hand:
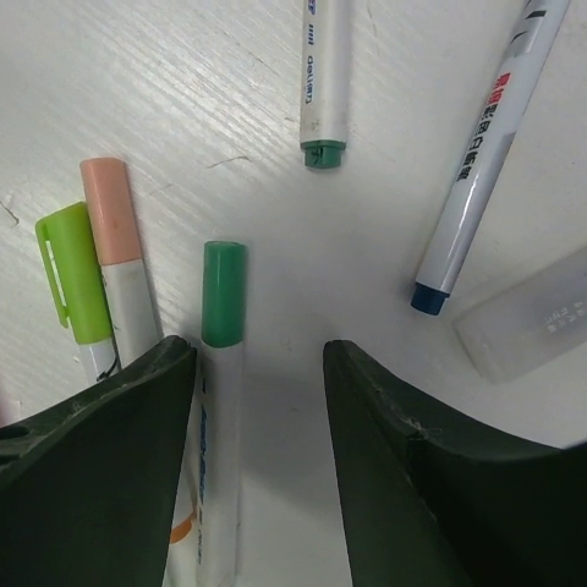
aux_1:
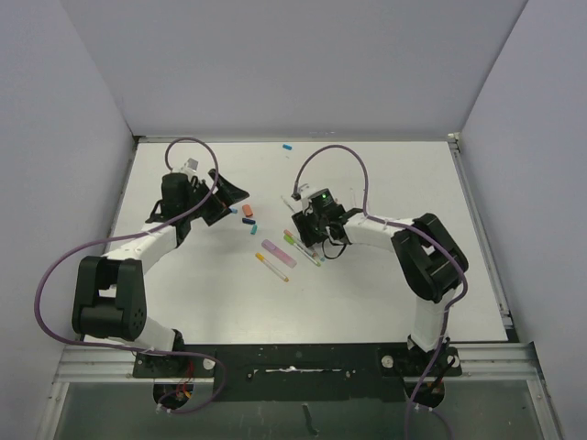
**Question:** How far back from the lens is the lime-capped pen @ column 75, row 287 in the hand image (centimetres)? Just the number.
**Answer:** 14.0

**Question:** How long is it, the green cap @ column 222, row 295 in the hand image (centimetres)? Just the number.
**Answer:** 3.1

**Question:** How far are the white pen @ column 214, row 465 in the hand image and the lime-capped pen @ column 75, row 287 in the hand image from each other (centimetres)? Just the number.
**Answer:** 7.0

